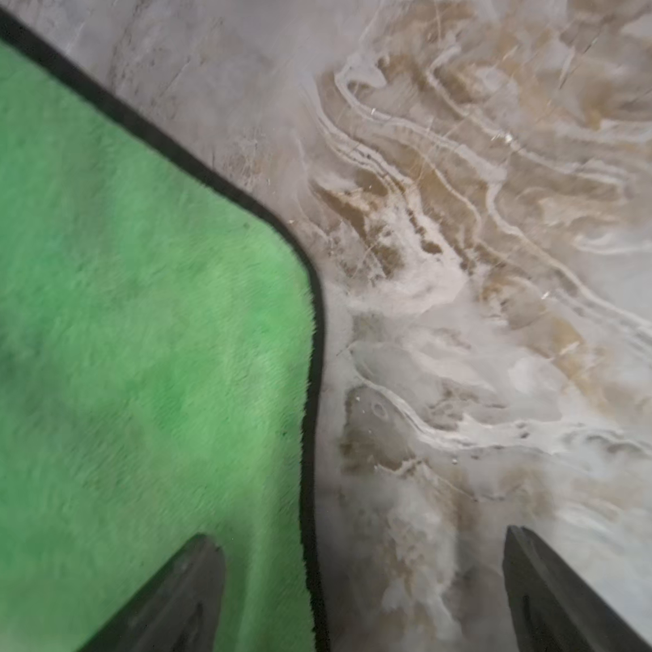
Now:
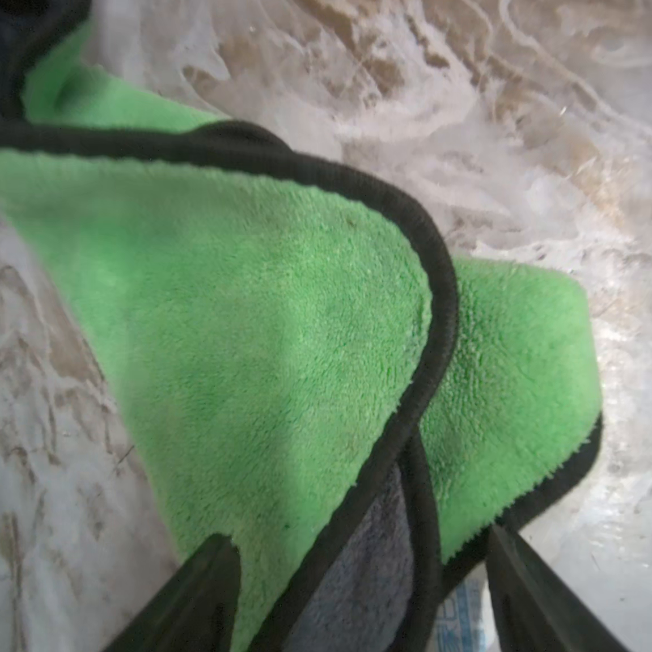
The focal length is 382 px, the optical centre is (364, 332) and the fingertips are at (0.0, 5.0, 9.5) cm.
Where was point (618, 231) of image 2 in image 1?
[602, 417]
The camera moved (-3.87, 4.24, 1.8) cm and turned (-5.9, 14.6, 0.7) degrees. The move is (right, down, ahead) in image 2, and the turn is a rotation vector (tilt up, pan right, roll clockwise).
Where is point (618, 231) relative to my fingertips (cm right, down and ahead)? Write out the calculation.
Same point in image 1: (602, 417)
Lens distortion: small
With the camera's turn undone = (602, 417) rotated by (5.9, -14.6, -0.7) degrees = (481, 367)
Disparity in x = 481 - 618 = -137 px
Pixels from centre = 481 - 364 = 117 px
Depth = (focal length * move right - pixels from centre * move ahead) / disparity = (382 * (-3.87) - 117 * 1.8) / (-137) = (-1478.34 - 210.6) / (-137) = -1688.94 / (-137) = 12.3 cm
Right of the camera: about 8.2 cm
Down from the camera: about -3.1 cm
Offset = (right, down, depth) - fingertips = (8.2, -3.1, 12.3) - (0.0, 5.0, 9.5) = (8.2, -8.1, 2.8) cm
Would closing now pinch that exact spot? no
